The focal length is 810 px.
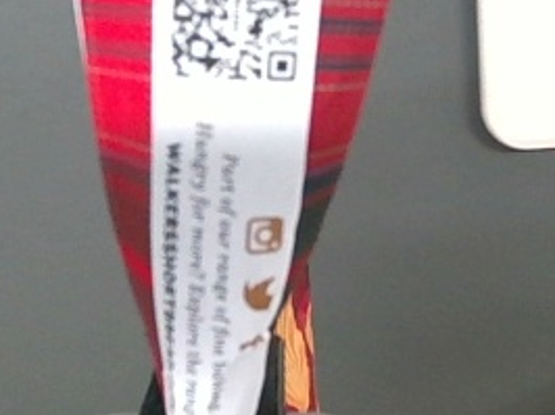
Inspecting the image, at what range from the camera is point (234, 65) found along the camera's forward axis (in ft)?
0.33

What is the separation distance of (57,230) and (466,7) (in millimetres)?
355

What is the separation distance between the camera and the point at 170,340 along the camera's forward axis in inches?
4.50

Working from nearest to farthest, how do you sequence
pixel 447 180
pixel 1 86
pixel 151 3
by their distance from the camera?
pixel 151 3 → pixel 1 86 → pixel 447 180

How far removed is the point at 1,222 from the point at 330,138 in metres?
0.55

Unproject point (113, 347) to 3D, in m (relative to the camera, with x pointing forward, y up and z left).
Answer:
(0.640, -0.106, 0.126)

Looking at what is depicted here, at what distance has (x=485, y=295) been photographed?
65.4 centimetres

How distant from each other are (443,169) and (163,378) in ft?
1.76

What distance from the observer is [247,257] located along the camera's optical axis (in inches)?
4.33

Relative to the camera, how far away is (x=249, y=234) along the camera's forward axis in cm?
10.9

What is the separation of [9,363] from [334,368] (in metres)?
0.25

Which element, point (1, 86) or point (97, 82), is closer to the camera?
point (97, 82)

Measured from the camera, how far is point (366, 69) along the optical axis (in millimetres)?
109

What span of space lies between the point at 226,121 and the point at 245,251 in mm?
18

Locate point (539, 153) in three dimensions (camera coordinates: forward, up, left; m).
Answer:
(0.634, 0.043, -0.205)

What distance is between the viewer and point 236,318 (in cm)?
11.3

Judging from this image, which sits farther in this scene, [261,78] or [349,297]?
[349,297]

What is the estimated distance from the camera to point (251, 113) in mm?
103

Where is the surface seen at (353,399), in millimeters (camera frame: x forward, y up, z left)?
(663, -150, -60)

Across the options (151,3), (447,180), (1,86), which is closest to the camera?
(151,3)

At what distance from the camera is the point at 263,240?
0.11 m
